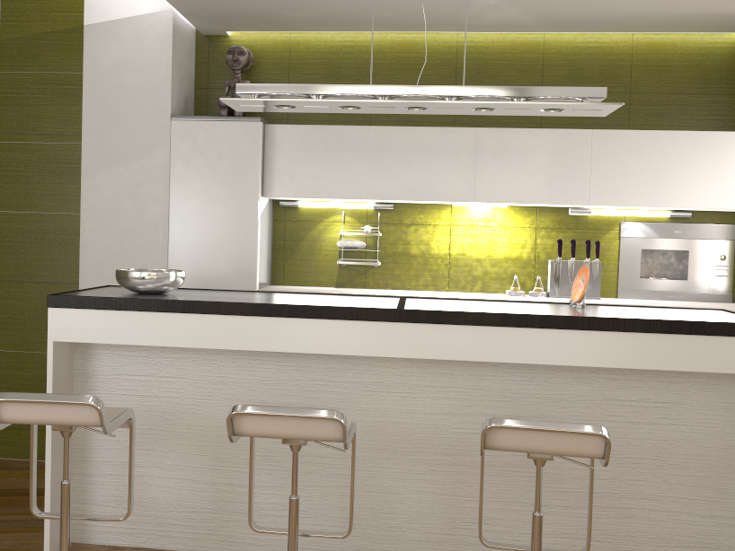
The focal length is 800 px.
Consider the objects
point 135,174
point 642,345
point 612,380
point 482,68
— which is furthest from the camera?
point 482,68

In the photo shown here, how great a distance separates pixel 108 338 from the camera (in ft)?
10.8

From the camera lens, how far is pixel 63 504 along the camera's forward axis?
2.88 metres

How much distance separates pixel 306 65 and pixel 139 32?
3.40 ft

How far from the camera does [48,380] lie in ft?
10.8

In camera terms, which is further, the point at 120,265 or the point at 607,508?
the point at 120,265

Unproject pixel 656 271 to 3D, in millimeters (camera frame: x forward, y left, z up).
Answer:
(4895, -1740, 25)

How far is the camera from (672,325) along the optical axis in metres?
3.13

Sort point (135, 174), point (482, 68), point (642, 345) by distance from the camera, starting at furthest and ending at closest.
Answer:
point (482, 68) > point (135, 174) > point (642, 345)

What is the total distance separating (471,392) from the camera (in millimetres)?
3401

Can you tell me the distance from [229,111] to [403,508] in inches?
102

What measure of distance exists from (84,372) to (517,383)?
1891mm

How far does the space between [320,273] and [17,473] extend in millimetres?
2124

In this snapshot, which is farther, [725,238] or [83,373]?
[725,238]

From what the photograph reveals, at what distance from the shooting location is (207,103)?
503 centimetres

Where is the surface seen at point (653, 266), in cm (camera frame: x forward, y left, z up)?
(489, -172, 6)

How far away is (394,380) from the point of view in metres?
3.42

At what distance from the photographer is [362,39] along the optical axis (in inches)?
195

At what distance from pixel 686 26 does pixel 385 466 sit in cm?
306

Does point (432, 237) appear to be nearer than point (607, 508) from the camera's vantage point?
No

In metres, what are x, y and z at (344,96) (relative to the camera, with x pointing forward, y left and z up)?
(3.50, 0.10, 0.79)

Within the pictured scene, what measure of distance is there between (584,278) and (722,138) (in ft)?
5.12

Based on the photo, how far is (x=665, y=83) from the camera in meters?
4.85
